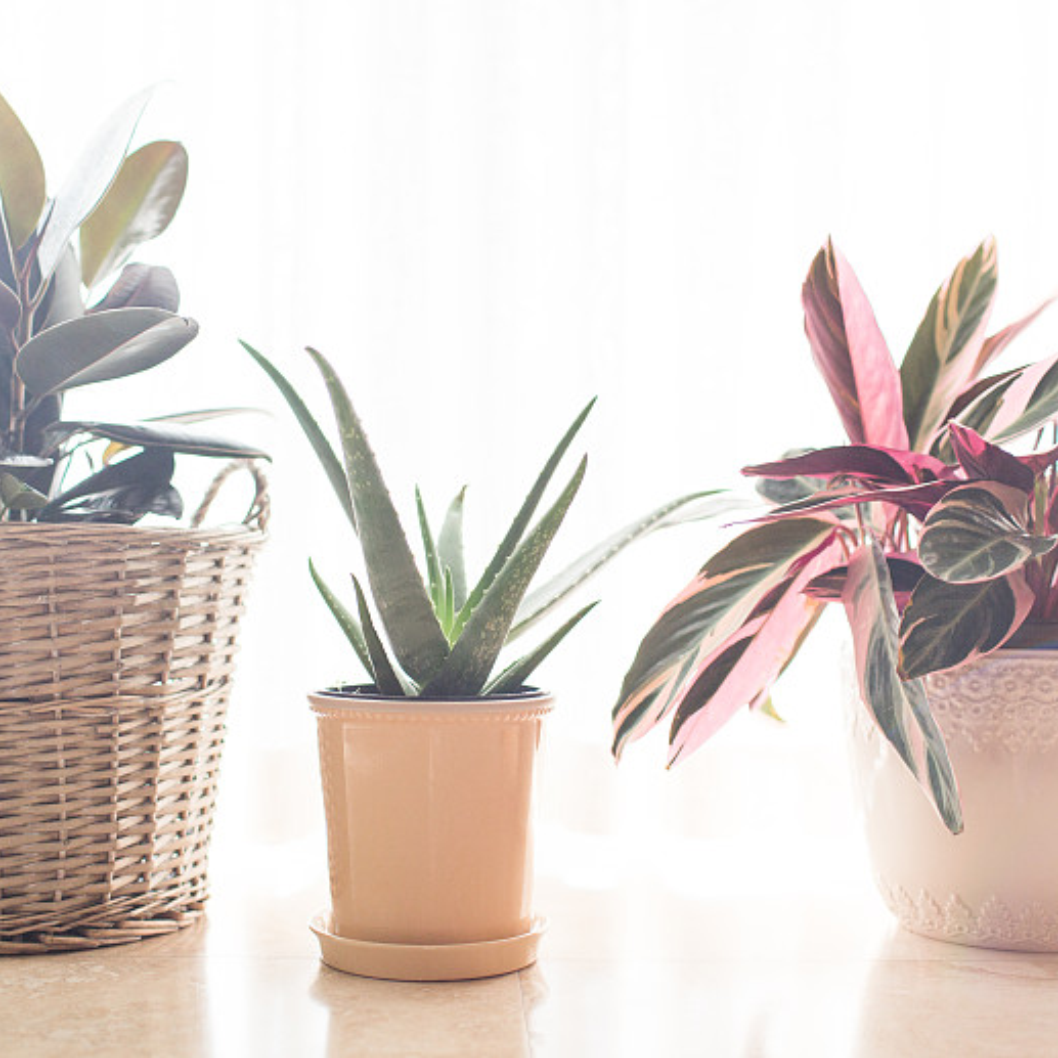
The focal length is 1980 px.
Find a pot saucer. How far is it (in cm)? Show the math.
Pixel: (426, 956)
Edge pixels: (320, 952), (535, 956)
Span in the image = √((535 - 320)² + (956 - 952)²) = 215 px
True span ≈ 11.2 cm
Distance = focal length × true span / span in the image = 1980 × 11.2 / 215 = 103.1 cm
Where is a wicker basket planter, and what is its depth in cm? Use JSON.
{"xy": [13, 723], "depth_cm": 105.1}
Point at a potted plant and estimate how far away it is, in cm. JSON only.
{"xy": [11, 565], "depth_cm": 104.6}
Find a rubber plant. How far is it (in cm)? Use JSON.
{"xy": [9, 334], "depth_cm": 106.9}
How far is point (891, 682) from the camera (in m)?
1.009
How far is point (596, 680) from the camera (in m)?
1.426
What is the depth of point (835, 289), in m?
1.097
